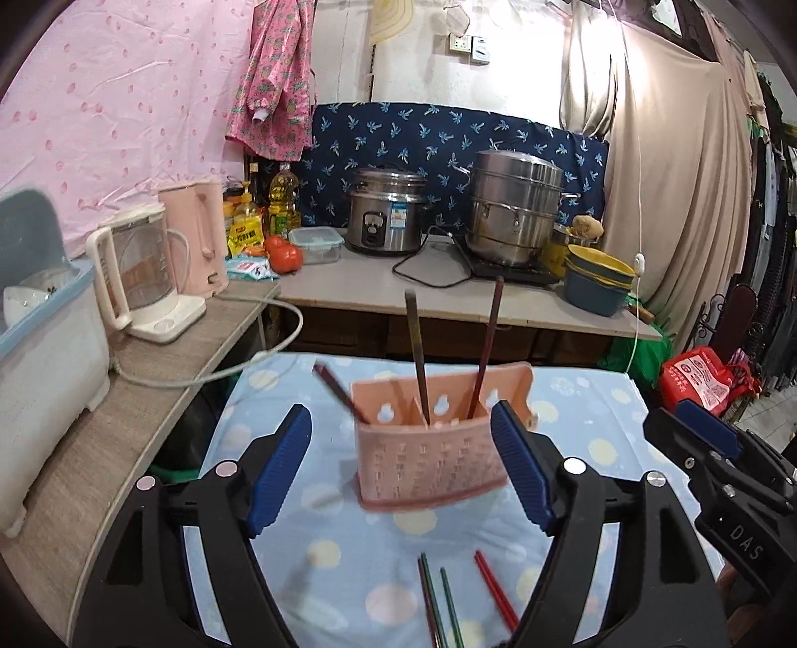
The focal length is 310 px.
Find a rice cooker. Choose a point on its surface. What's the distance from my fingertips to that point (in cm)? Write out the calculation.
Where the fingertips would meet: pixel (398, 403), depth ≈ 13.1 cm
Rice cooker: pixel (386, 212), depth ≈ 84.3 cm
Forward = object depth - fingertip depth = 84.3 - 13.1 = 71.2 cm
Right of the fingertips ≈ -3.5 cm
Down from the fingertips ≈ -35.4 cm
Straight-line distance = sqrt(forward^2 + right^2 + down^2) = sqrt(71.2^2 + (-3.5)^2 + (-35.4)^2) = 79.6 cm
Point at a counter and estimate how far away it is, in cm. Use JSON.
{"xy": [449, 294], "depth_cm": 73.3}
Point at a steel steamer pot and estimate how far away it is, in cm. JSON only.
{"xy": [516, 210], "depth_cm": 73.2}
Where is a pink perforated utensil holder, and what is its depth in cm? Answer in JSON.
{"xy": [431, 454], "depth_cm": 24.7}
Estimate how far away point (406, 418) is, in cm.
30.2
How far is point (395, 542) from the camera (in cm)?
25.9
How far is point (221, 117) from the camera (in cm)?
72.8
